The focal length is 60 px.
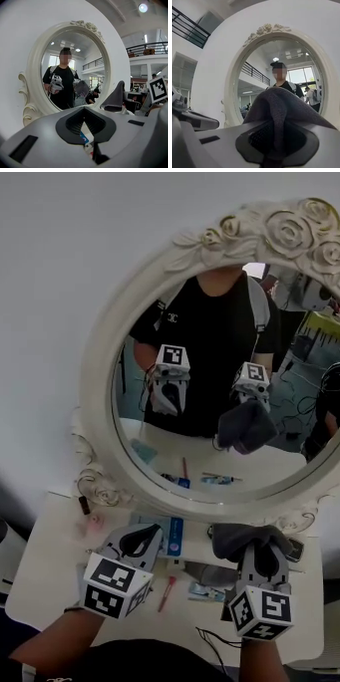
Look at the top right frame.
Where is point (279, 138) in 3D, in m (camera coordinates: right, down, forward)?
(0.031, 0.089, 0.082)

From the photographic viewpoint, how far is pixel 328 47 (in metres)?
0.135

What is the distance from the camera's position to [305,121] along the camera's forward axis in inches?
2.54

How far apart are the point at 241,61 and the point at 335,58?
0.493 meters

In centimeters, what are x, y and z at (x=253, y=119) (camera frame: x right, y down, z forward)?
(-0.6, 5.6, 10.0)

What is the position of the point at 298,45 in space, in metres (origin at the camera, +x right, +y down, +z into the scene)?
(0.202, -0.202, 0.256)

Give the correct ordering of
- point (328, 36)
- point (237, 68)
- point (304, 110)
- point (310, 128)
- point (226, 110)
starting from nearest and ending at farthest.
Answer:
1. point (310, 128)
2. point (304, 110)
3. point (328, 36)
4. point (226, 110)
5. point (237, 68)

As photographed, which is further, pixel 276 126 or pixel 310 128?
pixel 276 126

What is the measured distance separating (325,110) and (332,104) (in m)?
0.027

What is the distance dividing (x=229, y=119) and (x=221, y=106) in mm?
107

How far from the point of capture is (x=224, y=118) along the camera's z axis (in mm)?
372

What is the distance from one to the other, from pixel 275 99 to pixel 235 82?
0.370m

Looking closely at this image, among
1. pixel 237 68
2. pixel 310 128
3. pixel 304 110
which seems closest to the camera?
pixel 310 128

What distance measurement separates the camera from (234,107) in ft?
1.219

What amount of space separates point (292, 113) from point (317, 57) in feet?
0.798

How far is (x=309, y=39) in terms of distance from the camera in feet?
0.609

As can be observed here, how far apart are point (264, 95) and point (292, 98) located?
0.042 meters

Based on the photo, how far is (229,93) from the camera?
383mm

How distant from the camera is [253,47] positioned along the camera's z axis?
0.414m

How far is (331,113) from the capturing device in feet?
0.325

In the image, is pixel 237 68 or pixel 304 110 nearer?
pixel 304 110

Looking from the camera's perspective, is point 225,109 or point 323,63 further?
point 225,109

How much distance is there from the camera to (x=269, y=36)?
0.346m
